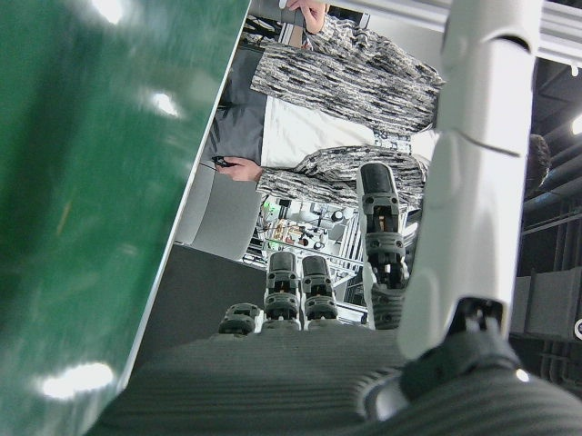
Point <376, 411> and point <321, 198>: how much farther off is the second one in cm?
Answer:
112.3
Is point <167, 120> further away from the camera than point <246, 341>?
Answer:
Yes
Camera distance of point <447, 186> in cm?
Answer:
8.1
